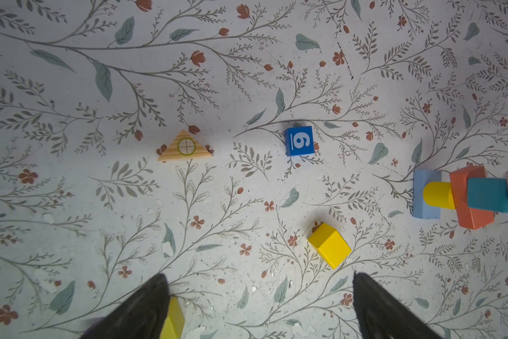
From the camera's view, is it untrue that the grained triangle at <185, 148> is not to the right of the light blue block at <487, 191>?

no

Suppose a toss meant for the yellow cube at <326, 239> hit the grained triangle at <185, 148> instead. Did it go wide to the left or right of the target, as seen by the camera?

left

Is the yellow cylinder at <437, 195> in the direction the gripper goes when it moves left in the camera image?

no

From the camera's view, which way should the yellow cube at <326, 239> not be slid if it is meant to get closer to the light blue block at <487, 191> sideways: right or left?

left

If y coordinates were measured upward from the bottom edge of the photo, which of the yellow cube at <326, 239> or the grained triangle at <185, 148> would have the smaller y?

the yellow cube

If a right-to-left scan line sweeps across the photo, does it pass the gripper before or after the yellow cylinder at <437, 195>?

after

